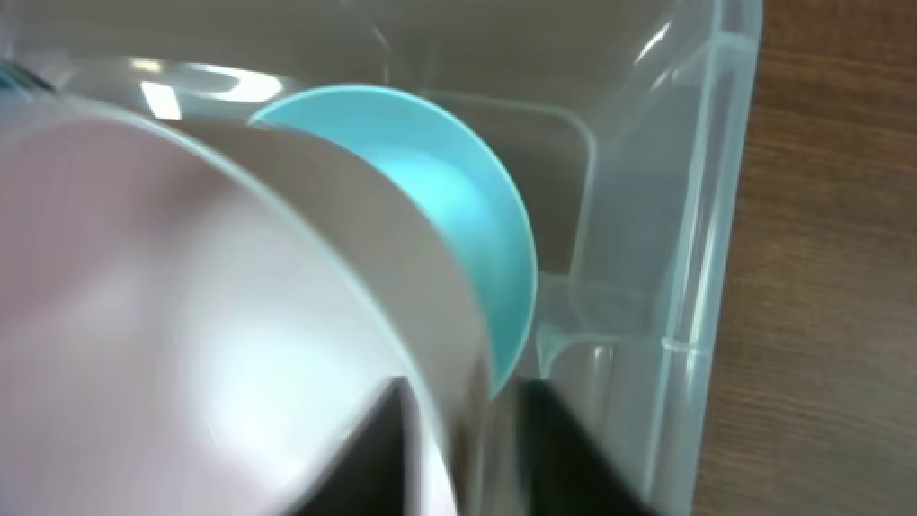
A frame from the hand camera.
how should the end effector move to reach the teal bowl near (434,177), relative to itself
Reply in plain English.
The move is 15 mm left, 0 mm up and 93 mm forward.
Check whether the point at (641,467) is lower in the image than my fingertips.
Yes.
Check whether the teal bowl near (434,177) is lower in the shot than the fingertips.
No.
